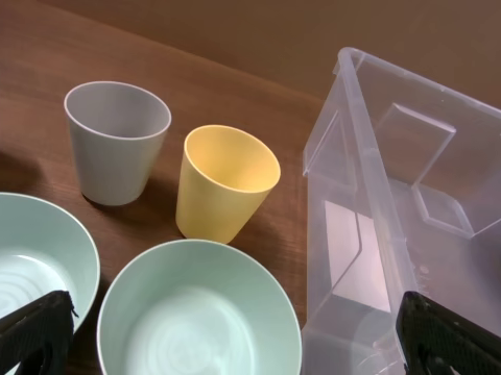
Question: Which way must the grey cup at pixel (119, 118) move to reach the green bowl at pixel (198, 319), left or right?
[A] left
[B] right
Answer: [B] right

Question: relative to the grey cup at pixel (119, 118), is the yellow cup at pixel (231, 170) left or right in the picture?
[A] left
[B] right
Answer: [B] right

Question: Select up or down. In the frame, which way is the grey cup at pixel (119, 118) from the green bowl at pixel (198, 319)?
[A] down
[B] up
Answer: [B] up

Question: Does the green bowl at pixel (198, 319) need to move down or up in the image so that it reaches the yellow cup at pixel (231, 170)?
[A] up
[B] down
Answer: [A] up

